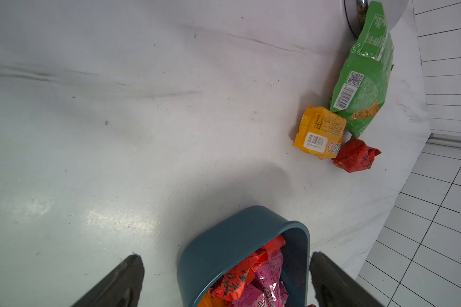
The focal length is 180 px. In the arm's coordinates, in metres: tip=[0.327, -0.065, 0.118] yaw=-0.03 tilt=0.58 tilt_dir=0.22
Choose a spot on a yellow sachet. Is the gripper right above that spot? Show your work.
Yellow sachet: at (320, 126)
Going straight down, the gripper lands at: (162, 185)
Offset right in the image ≈ 0.190 m
Offset up in the image ≈ 0.040 m
Image right, in the arm's axes = (cos(yaw), sin(yaw)) = (cos(-0.03), sin(-0.03)) = (1.000, -0.030)
Image up, in the arm's axes = (-sin(yaw), cos(yaw)) = (0.030, 1.000)
Move = offset right * image right + offset up * image up = 0.190 * (1.000, -0.030) + 0.040 * (0.030, 1.000) = (0.191, 0.034) m
New position = tip + move = (0.327, -0.065) + (0.191, 0.034) = (0.518, -0.031) m
Length of the move = sqrt(0.191^2 + 0.034^2) = 0.194 m
Lined up (within 0.02 m)? 0.194 >= 0.02, so no
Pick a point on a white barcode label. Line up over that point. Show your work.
White barcode label: at (315, 141)
Going straight down, the gripper lands at: (162, 185)
Offset right in the image ≈ 0.185 m
Offset up in the image ≈ 0.023 m
Image right, in the arm's axes = (cos(yaw), sin(yaw)) = (cos(-0.03), sin(-0.03)) = (1.000, -0.030)
Image up, in the arm's axes = (-sin(yaw), cos(yaw)) = (0.030, 1.000)
Move = offset right * image right + offset up * image up = 0.185 * (1.000, -0.030) + 0.023 * (0.030, 1.000) = (0.186, 0.017) m
New position = tip + move = (0.327, -0.065) + (0.186, 0.017) = (0.513, -0.048) m
Length of the move = sqrt(0.186^2 + 0.017^2) = 0.187 m
Lined up to begin with (within 0.02 m)? 0.187 >= 0.02, so no
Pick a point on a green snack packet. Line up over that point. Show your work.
Green snack packet: at (365, 62)
Going straight down, the gripper lands at: (162, 185)
Offset right in the image ≈ 0.257 m
Offset up in the image ≈ 0.111 m
Image right, in the arm's axes = (cos(yaw), sin(yaw)) = (cos(-0.03), sin(-0.03)) = (1.000, -0.030)
Image up, in the arm's axes = (-sin(yaw), cos(yaw)) = (0.030, 1.000)
Move = offset right * image right + offset up * image up = 0.257 * (1.000, -0.030) + 0.111 * (0.030, 1.000) = (0.260, 0.103) m
New position = tip + move = (0.327, -0.065) + (0.260, 0.103) = (0.587, 0.038) m
Length of the move = sqrt(0.260^2 + 0.103^2) = 0.280 m
Lined up to begin with (within 0.02 m)? 0.280 >= 0.02, so no
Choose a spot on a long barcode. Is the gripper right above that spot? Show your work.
Long barcode: at (344, 97)
Going straight down, the gripper lands at: (162, 185)
Offset right in the image ≈ 0.235 m
Offset up in the image ≈ 0.072 m
Image right, in the arm's axes = (cos(yaw), sin(yaw)) = (cos(-0.03), sin(-0.03)) = (1.000, -0.030)
Image up, in the arm's axes = (-sin(yaw), cos(yaw)) = (0.030, 1.000)
Move = offset right * image right + offset up * image up = 0.235 * (1.000, -0.030) + 0.072 * (0.030, 1.000) = (0.237, 0.065) m
New position = tip + move = (0.327, -0.065) + (0.237, 0.065) = (0.564, 0.000) m
Length of the move = sqrt(0.237^2 + 0.065^2) = 0.246 m
Lined up (within 0.02 m)? 0.246 >= 0.02, so no
